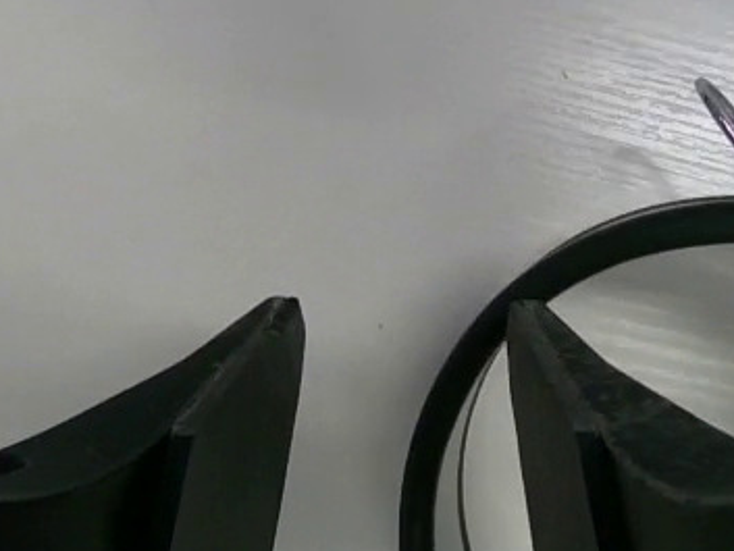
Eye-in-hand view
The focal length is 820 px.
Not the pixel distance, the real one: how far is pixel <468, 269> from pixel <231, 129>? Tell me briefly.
Best guess: 2.7 in.
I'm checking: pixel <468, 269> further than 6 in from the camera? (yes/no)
Yes
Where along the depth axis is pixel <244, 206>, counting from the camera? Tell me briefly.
The depth is 8.0 in.
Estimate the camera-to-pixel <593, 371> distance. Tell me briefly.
That's 4.1 in.
